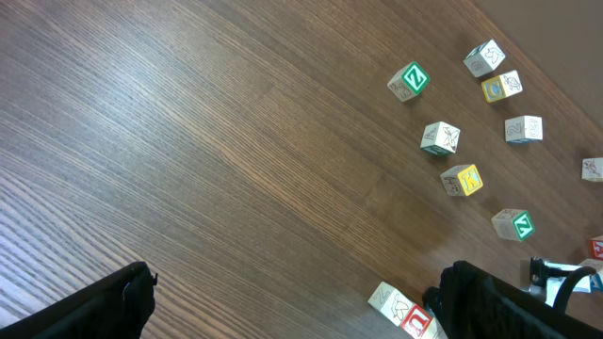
Operator: If this photo were turned upside down, which would then appear lower in it: the neighbour cube at (484, 57) or the pale cube at (440, 135)?
Robot: The neighbour cube
Operator: To line up the gripper with the neighbour cube at (484, 57), which way, left or right, should the gripper be moved in the camera's view?
Robot: Right
Operator: Sliding the pale cube at (440, 135) straight sideways out of the frame, which way is the shorter trip, left or right?
Robot: Right
